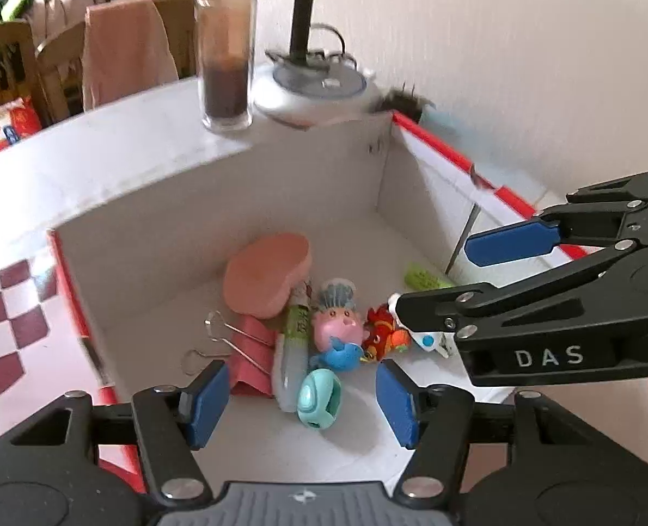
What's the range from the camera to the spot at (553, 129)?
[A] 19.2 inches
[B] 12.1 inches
A
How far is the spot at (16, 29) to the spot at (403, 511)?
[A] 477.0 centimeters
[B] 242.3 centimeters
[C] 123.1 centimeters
C
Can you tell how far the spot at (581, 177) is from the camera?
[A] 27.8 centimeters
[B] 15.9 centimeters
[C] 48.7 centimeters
C
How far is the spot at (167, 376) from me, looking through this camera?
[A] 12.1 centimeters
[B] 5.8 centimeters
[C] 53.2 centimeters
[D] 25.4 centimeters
D
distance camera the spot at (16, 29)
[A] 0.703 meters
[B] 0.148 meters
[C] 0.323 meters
A
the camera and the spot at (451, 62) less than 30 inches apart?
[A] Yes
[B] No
A
